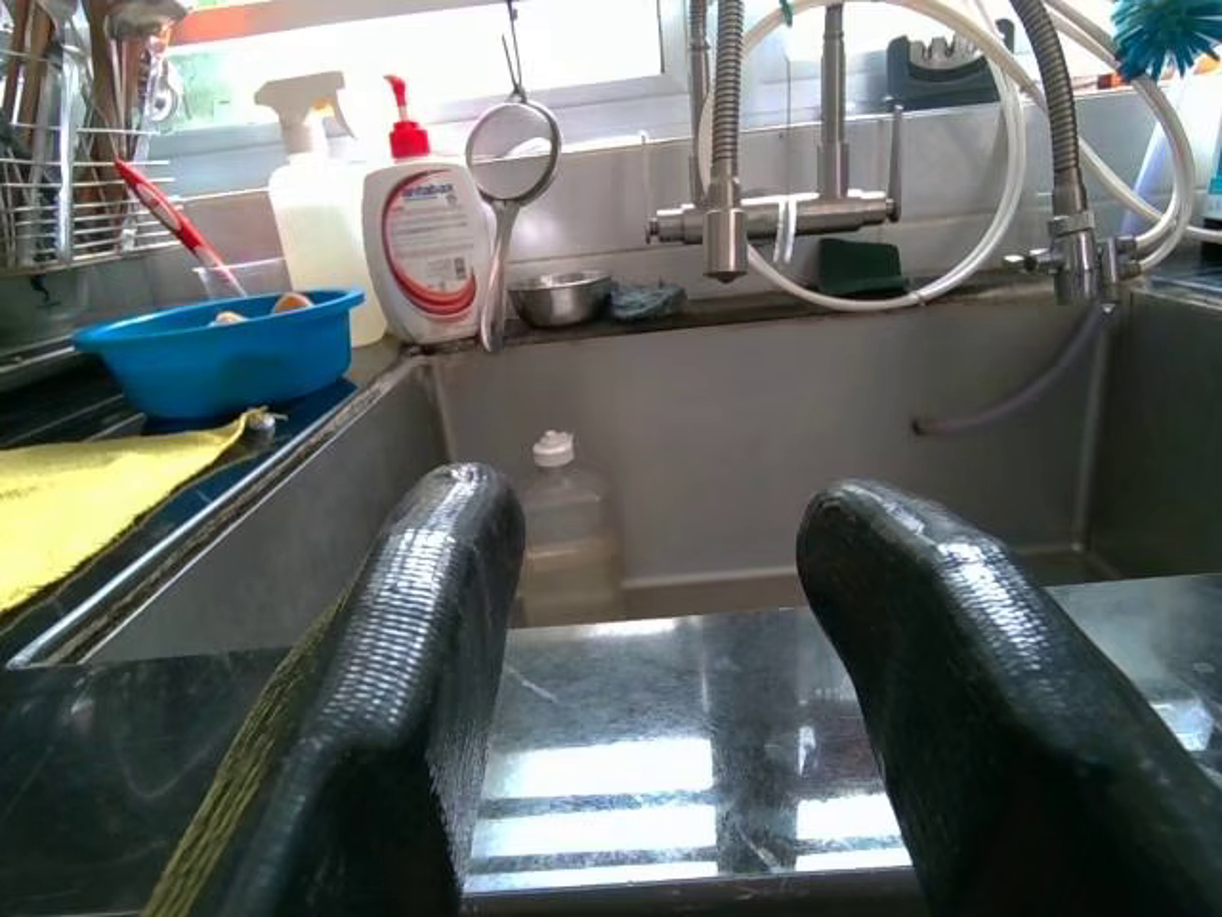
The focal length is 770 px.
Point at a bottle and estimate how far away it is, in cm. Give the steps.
Location: (426, 220)
Endpoints: (363, 210), (484, 210)
Size in pixels = 484 - 363 = 121 px
Real size: about 8.5 cm
Distance from the camera = focal length * real size / size in pixels = 770 * 8.5 / 121 = 54.1 cm
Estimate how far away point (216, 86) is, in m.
0.656
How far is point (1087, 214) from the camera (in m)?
0.430
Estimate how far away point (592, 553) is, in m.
0.563
